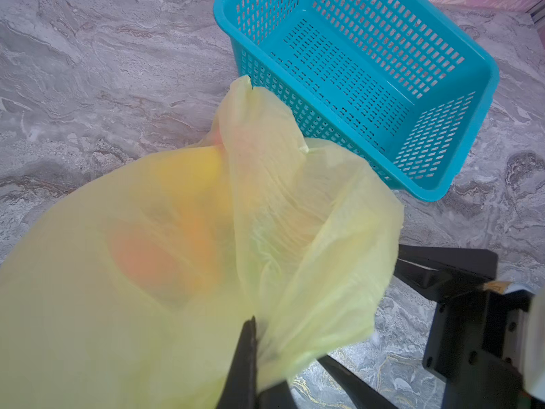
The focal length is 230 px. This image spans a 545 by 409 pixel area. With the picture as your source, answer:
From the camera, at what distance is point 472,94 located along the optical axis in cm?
35.7

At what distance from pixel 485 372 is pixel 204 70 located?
1.401ft

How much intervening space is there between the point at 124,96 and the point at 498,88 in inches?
28.54

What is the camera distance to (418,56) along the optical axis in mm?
392

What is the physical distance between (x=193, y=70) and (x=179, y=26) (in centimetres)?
7.9

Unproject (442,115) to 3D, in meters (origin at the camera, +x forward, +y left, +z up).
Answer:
(0.379, -0.266, 0.132)

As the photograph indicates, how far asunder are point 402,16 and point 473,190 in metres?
0.307

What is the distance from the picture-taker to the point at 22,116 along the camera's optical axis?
28.2cm

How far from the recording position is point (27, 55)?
29.7cm

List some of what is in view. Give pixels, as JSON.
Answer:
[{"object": "teal mesh basket", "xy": [491, 81]}]

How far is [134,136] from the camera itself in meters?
0.313

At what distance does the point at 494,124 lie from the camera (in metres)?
0.489

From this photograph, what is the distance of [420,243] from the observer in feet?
1.289

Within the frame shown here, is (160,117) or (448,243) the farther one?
(448,243)

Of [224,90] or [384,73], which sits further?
[384,73]

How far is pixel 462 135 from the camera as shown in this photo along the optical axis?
0.318 metres

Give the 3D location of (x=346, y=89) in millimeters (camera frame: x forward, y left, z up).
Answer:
(416, -131, 192)

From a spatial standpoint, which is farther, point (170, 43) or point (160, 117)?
point (170, 43)
